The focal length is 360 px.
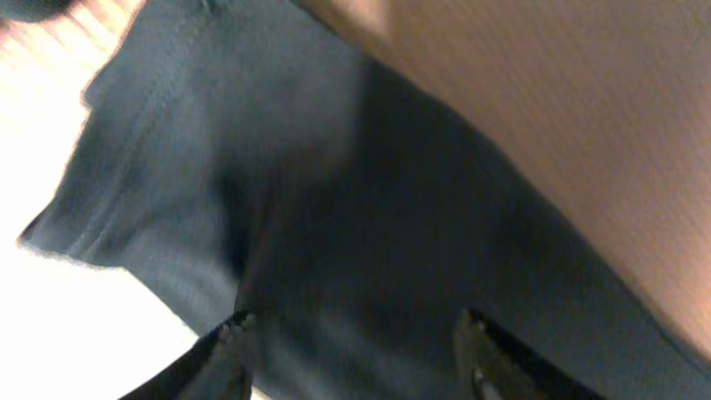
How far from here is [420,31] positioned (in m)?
0.099

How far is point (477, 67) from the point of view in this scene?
10.3 cm

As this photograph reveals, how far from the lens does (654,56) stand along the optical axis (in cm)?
10.9

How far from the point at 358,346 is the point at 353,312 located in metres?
0.012

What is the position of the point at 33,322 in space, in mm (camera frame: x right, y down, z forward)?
(-96, 36, 105)

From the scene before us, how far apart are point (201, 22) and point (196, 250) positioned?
0.060m

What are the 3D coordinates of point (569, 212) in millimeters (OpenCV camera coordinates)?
(70, 4, 119)

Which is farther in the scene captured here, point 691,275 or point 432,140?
point 691,275

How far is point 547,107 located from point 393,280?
7.1 centimetres

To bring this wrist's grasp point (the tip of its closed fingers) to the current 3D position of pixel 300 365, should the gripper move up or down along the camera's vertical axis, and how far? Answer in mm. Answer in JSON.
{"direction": "down", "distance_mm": 19}

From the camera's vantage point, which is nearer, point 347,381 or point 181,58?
point 181,58

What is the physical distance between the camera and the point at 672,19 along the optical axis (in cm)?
10.7

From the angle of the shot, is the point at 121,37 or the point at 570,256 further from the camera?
the point at 570,256

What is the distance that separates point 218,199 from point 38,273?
57 mm

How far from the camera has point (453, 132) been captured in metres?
0.104

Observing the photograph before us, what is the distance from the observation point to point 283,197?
4.02 inches

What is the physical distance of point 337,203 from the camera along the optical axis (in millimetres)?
105

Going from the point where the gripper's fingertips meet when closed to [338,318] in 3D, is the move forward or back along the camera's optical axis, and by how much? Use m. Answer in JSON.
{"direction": "forward", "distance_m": 0.018}

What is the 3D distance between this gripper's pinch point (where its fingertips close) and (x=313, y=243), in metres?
0.027

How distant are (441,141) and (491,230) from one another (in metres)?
0.033

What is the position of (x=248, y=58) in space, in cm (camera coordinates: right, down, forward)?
(-2.8, -3.6, 9.2)

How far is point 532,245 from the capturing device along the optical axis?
117mm

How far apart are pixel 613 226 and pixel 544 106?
50 millimetres

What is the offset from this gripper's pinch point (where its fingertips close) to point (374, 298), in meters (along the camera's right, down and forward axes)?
(0.006, -0.003, 0.018)

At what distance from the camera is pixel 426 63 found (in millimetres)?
101
